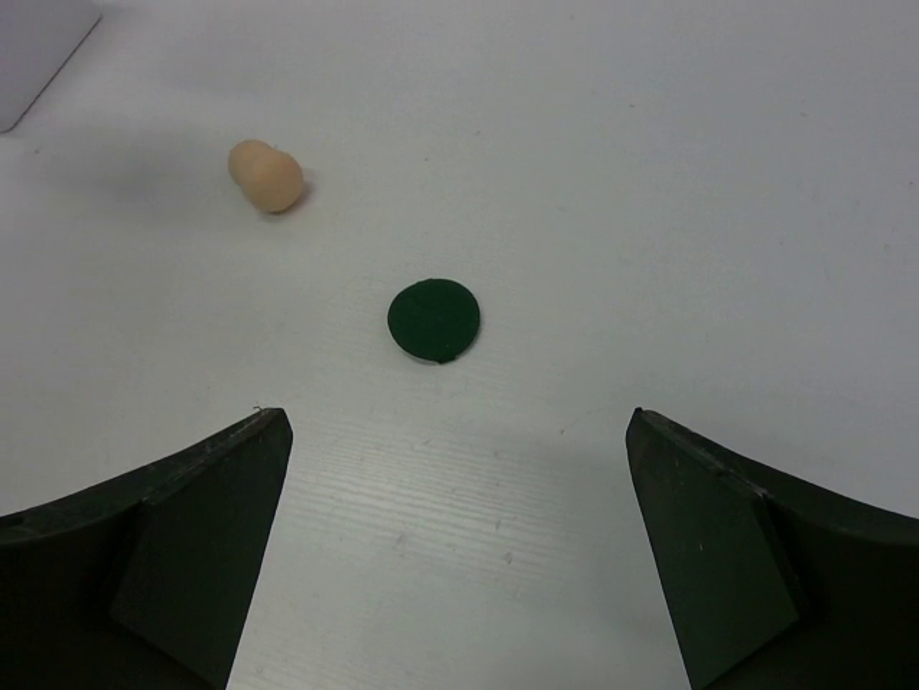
I'm wondering whether the flat dark-green round compact is less wide than 12 centimetres.
[a] Yes
[b] No
a

What would you say the width of the beige sponge is?
[a] 21.8 centimetres
[b] 5.2 centimetres
[c] 2.5 centimetres
[d] 10.6 centimetres
b

